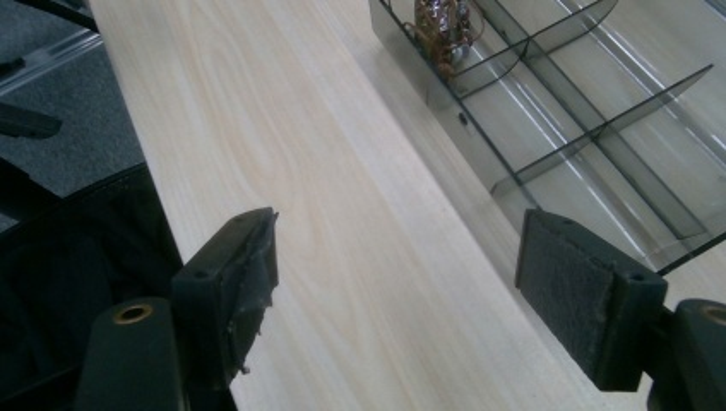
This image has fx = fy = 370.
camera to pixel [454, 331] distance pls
Maybe 17.3 cm.
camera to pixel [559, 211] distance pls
Maybe 18.4 cm.
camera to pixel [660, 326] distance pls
Maybe 6.6 cm.
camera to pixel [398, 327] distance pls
Maybe 17.6 cm.
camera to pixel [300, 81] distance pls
Maybe 22.6 cm.
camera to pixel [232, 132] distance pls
Maybe 22.0 cm.
